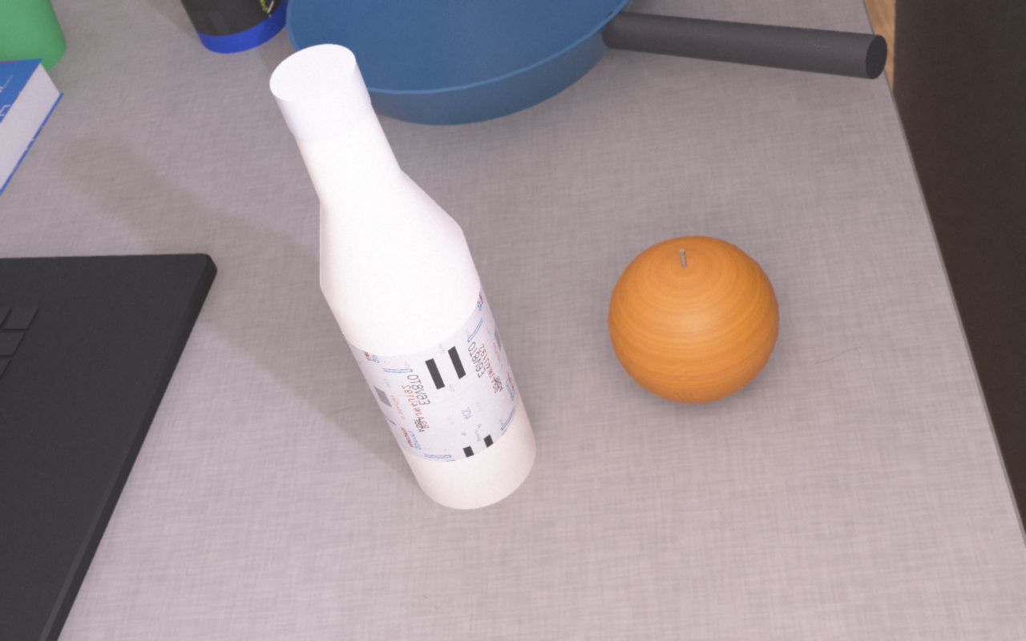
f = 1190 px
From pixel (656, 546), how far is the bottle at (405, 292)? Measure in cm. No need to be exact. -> 17 cm
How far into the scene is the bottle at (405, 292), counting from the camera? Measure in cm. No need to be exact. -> 45 cm
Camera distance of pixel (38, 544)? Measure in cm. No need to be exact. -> 58 cm
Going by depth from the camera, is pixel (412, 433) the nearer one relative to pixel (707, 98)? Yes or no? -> yes
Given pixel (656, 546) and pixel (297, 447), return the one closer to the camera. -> pixel (656, 546)
